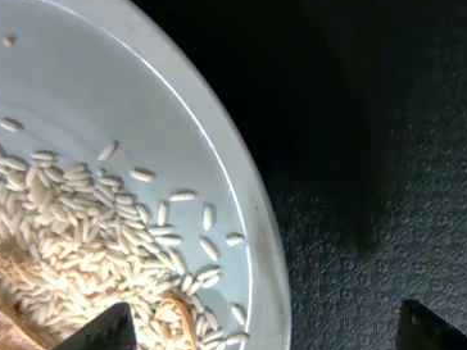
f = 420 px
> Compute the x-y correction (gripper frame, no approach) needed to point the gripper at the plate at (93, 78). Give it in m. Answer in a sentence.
In the tool frame, pointing the fingers straight at the plate at (93, 78) calls for a shift of 0.046m left and 0.047m up.
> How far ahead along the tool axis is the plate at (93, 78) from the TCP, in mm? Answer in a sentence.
The forward distance from the fingertips along the gripper's pointing direction to the plate at (93, 78) is 39mm.
